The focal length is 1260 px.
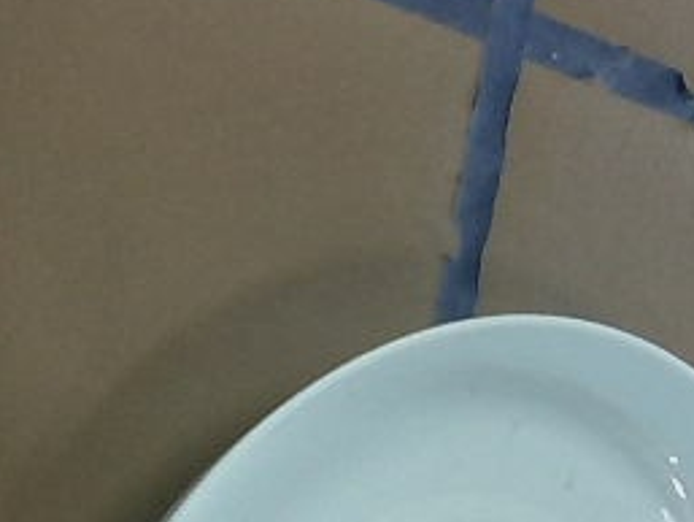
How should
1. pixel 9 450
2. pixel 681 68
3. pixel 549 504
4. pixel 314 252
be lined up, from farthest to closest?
pixel 681 68 > pixel 549 504 > pixel 314 252 > pixel 9 450

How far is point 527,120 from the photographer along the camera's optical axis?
10.25 inches

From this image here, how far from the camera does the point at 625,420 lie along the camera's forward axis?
26.3cm

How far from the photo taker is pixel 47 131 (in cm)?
20.7

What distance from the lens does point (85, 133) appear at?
0.21 metres

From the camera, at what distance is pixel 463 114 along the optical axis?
9.91 inches

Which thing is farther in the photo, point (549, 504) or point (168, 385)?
point (549, 504)

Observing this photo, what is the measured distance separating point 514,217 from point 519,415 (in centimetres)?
4.0

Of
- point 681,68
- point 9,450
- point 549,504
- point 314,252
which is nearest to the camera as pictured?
point 9,450

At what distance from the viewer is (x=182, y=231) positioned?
0.22 metres

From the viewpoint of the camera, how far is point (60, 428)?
0.21 metres

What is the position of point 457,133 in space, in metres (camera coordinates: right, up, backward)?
(0.022, 0.025, -0.251)

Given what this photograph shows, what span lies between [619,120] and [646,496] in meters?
0.08

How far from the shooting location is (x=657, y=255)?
27.9cm

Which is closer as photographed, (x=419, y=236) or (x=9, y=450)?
(x=9, y=450)

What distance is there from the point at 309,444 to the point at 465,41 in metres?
0.09

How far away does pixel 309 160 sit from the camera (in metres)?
0.23

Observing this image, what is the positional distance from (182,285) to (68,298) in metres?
0.02

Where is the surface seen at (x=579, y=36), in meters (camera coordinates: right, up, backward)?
(0.048, 0.046, -0.267)

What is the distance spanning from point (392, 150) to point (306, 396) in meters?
0.06

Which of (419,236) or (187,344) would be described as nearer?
(187,344)

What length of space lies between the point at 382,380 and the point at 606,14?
98 millimetres

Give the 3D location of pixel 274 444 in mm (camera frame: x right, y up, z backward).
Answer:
(-13, -32, -215)
